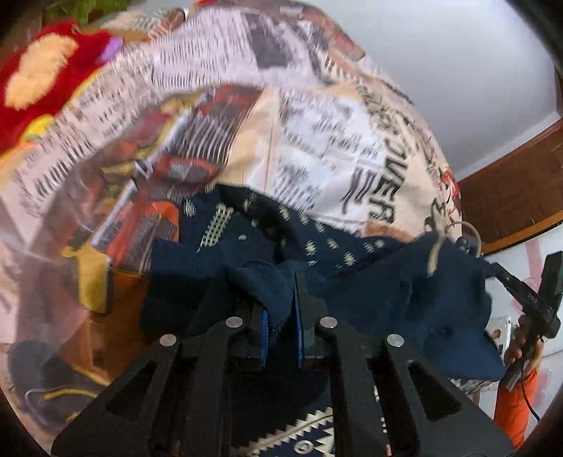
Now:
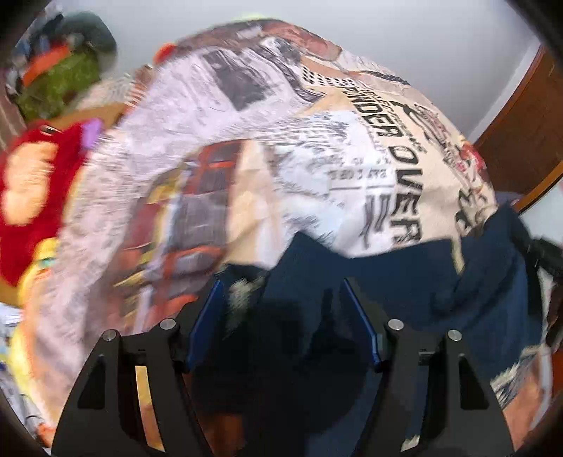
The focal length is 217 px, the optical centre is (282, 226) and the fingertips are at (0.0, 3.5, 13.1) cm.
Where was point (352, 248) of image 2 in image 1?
[331, 209]
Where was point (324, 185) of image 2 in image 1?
[323, 146]
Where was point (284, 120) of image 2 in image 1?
[297, 89]
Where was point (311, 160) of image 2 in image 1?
[317, 123]
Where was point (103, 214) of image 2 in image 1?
[110, 107]
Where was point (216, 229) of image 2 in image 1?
[215, 151]
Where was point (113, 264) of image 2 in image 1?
[107, 150]
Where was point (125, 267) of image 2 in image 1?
[118, 156]
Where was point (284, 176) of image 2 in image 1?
[291, 127]
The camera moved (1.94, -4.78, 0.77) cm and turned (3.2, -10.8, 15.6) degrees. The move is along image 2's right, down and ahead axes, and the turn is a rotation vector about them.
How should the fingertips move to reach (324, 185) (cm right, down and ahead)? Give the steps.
In image 1: (323, 146)
Lens distortion: too large to triangulate
Depth ≈ 20.6 cm
Right of the camera ≈ 4.2 cm
Down from the camera ≈ -4.0 cm
Offset = (right, down, depth) − fingertips = (4.2, -4.0, 20.6) − (0.0, 3.5, 13.1) = (4.2, -7.5, 7.5) cm
Would the fingertips close on that exact spot? no
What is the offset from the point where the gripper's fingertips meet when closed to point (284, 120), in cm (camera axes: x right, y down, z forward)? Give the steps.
In image 1: (297, 89)
Lens distortion: too large to triangulate
Depth ≈ 27.6 cm
Right of the camera ≈ 0.3 cm
Down from the camera ≈ -14.9 cm
Offset = (right, down, depth) − fingertips = (0.3, -14.9, 27.6) − (0.0, 3.5, 13.1) = (0.3, -18.4, 14.5) cm
Would the fingertips close on that exact spot? no
